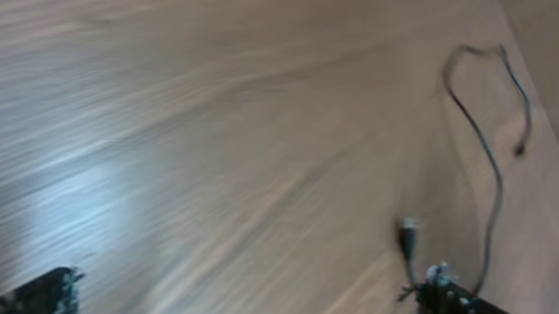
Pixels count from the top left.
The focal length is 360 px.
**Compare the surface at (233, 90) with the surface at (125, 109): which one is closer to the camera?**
The closer one is the surface at (125, 109).

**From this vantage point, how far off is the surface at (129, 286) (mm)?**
It's roughly 236 millimeters from the lens.

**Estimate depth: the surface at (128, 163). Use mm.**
It's roughly 252 millimeters from the lens.

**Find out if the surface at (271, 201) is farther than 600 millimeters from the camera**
No

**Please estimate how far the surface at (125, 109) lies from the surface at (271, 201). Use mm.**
Around 143 millimeters, point to point.

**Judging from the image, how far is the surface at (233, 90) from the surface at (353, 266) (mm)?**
That's roughly 207 millimeters.

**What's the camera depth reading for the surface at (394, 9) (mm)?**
The surface at (394, 9) sits about 502 millimeters away.

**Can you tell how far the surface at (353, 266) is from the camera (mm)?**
I'd estimate 362 millimeters.

